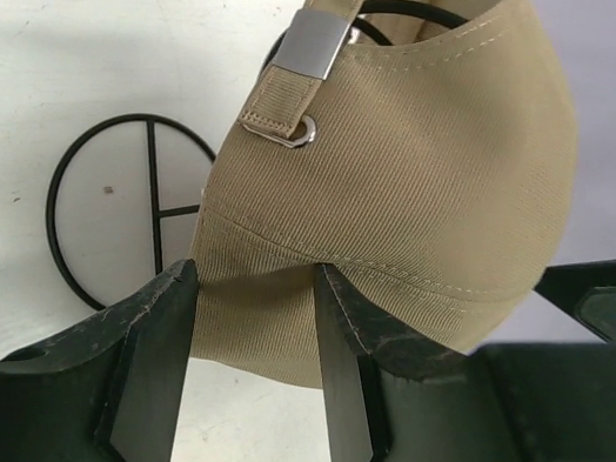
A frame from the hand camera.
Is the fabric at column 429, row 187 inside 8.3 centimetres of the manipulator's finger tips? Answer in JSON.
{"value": true}
